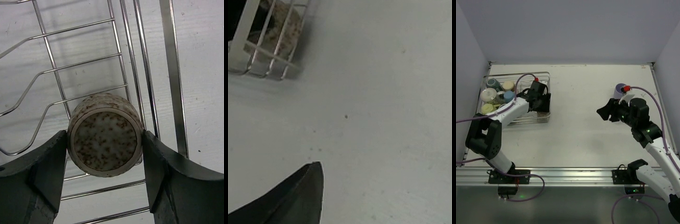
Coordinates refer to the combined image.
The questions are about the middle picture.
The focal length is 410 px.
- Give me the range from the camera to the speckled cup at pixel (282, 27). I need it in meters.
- 0.444 m
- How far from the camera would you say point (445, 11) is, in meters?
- 0.385 m
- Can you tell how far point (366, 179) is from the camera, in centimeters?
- 39.6 cm
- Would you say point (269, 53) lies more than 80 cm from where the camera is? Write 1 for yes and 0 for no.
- 0
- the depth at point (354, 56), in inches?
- 17.2 in
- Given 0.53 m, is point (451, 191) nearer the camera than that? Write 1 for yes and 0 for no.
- 1
